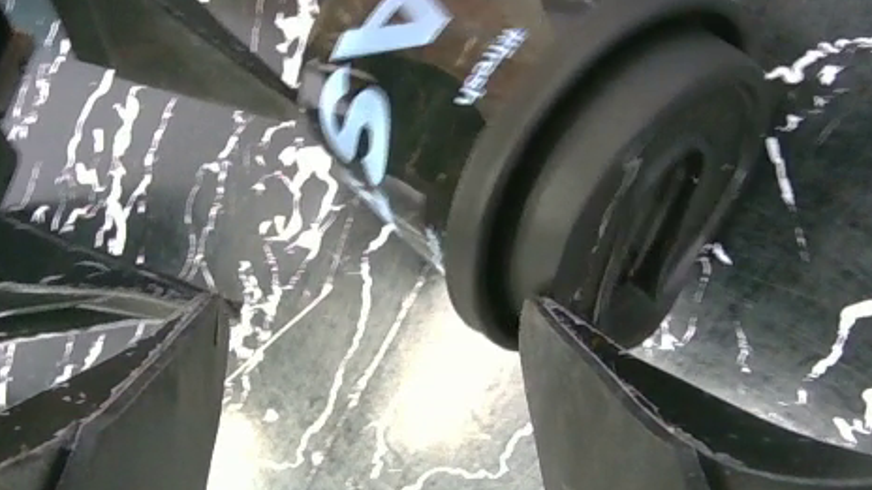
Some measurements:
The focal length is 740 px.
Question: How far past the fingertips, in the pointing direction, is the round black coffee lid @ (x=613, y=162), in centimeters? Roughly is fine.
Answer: I'd say 1 cm.

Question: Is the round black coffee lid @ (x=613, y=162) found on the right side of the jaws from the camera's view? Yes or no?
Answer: yes

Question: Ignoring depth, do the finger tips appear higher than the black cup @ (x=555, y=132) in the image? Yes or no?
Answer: No.

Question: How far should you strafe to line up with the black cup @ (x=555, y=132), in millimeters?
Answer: Best guess: 34 mm right.

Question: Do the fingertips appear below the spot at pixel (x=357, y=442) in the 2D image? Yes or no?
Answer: No.

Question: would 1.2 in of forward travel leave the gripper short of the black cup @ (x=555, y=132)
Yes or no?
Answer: no

